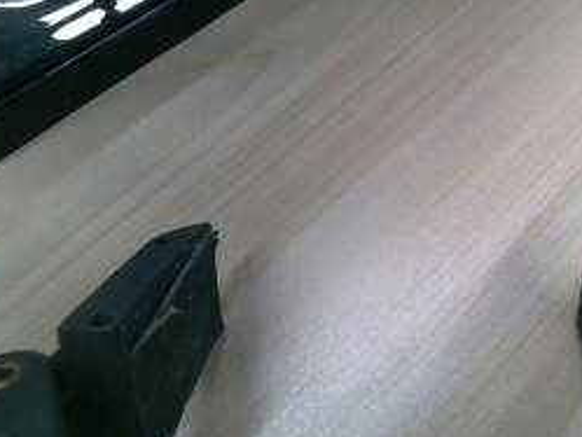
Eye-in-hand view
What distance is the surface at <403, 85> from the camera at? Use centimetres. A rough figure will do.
14 centimetres.

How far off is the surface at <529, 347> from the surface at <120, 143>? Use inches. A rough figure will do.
4 inches.

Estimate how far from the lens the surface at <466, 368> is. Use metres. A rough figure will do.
0.10 metres.

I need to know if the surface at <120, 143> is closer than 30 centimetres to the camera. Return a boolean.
True

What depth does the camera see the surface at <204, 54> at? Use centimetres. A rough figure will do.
15 centimetres.

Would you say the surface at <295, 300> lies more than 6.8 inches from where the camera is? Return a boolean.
False

